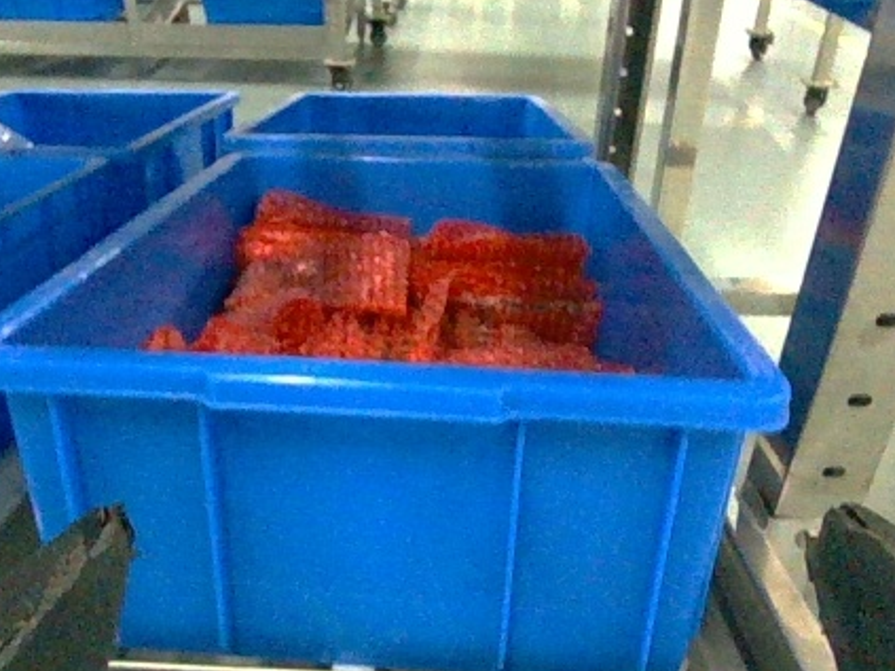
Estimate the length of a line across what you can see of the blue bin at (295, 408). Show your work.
Real span ≈ 31.6 cm
Endpoints: (9, 397), (770, 427)
Span in pixels = √((770 − 9)² + (427 − 397)²) = 762 px
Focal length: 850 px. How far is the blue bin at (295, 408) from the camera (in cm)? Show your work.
Distance from the camera = focal length × real span / span in pixels = 850 × 31.6 / 762 = 35.2 cm
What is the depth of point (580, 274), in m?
0.700
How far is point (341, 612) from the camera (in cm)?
40.4
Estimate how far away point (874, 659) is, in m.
0.089
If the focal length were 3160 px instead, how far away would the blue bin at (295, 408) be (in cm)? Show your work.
Distance from the camera = focal length × real span / span in pixels = 3160 × 31.6 / 762 = 131.0 cm
